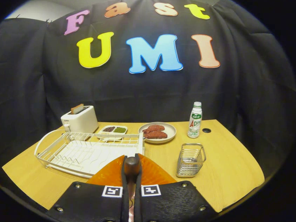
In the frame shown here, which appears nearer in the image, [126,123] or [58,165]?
[58,165]

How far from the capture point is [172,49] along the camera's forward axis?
2.100ft

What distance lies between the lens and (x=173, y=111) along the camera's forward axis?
2.502 feet

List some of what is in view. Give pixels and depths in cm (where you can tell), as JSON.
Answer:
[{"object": "bottle", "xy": [195, 120], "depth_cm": 50.9}, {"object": "table", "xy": [231, 161]}, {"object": "white toaster", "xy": [79, 119], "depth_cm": 50.1}, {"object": "orange plate", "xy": [154, 174], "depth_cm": 9.0}, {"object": "spoon", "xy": [131, 164]}, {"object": "small two-part dish", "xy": [113, 130], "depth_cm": 63.8}]

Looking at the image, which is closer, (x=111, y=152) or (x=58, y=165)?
(x=58, y=165)

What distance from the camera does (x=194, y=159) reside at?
0.353 meters

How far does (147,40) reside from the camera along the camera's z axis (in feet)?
2.081

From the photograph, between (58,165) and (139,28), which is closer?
(58,165)

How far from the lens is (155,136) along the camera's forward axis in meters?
0.558

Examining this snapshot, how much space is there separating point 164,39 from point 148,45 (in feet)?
0.424

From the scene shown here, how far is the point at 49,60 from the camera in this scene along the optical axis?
65.9 centimetres

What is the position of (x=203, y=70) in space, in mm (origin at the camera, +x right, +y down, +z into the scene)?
(382, -303, 664)

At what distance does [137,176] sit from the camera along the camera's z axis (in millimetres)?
86

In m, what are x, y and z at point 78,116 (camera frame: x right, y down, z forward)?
(-0.340, 0.035, 0.491)

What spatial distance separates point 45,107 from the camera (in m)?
0.748

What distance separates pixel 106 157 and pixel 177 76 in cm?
65.5

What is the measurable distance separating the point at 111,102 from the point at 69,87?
391 millimetres

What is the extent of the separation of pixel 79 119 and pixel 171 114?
565 millimetres
